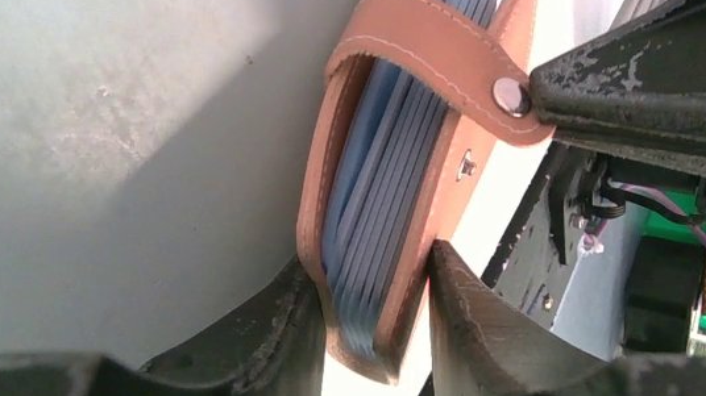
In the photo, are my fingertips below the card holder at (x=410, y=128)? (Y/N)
Y
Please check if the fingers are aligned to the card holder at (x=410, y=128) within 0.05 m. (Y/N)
Y
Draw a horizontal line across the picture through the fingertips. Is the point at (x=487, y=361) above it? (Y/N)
N
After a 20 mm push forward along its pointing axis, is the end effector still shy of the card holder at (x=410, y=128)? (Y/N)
N
